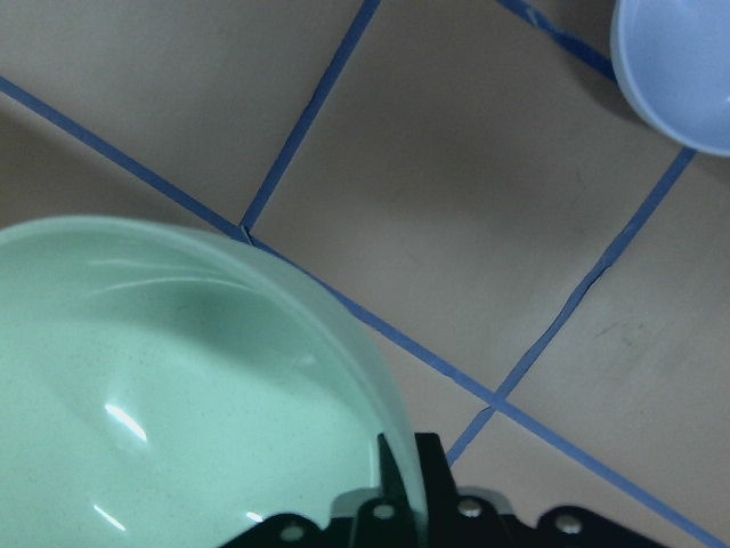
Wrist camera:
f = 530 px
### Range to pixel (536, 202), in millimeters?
373

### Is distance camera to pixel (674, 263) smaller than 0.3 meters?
No.

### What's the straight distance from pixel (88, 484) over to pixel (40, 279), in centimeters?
7.5

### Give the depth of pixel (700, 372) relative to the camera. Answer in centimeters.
39.7

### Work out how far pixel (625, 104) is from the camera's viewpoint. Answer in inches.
14.1

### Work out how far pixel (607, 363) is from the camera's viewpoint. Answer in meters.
0.399

